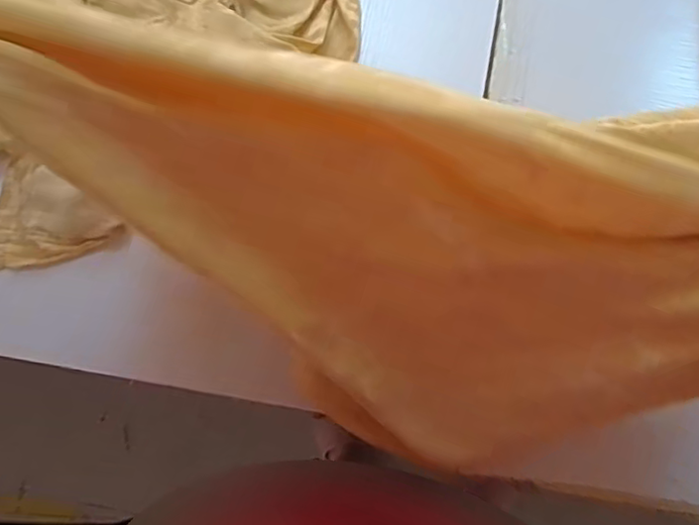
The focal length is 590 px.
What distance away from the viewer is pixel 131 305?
614 millimetres

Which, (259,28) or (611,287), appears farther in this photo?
(259,28)

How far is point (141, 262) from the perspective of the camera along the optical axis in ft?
2.007

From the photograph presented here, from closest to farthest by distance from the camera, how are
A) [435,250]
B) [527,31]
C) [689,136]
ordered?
[689,136] < [435,250] < [527,31]

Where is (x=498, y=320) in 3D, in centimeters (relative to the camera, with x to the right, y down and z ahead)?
(10.8, 4.1, 41.2)

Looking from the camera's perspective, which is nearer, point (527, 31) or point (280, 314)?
point (280, 314)

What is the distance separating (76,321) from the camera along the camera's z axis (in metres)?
0.632

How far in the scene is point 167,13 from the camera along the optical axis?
0.609 meters

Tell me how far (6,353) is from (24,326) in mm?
27

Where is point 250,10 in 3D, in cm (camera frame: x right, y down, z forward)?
(-9.8, -26.3, 61.9)

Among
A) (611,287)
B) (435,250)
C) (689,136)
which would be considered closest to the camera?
(689,136)

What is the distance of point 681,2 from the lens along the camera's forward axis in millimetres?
590

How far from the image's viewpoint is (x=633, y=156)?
29.5 centimetres

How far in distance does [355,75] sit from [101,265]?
0.413 m

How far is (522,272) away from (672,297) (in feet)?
0.317

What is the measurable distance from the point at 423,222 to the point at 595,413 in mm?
197

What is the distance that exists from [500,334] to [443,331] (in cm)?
4.1

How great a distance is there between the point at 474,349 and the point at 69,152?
29.3 centimetres

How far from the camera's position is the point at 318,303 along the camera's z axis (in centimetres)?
42.0

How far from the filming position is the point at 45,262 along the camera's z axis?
0.631 meters

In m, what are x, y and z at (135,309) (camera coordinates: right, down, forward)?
(-0.196, 0.042, 0.611)

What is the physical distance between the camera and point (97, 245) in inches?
24.51
